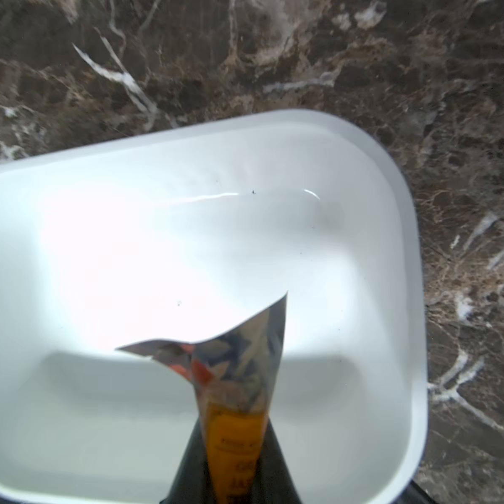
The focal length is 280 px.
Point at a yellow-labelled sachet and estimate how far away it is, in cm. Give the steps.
Location: (239, 445)
Edges: (206, 452), (257, 460)
Span in pixels = sqrt((257 - 206)^2 + (460 - 452)^2) = 52 px
Real span ≈ 1.2 cm
Depth = focal length * real span / span in pixels = 280 * 1.2 / 52 = 6.5 cm
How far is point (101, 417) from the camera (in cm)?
19.3
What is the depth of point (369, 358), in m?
0.154
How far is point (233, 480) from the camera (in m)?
0.064
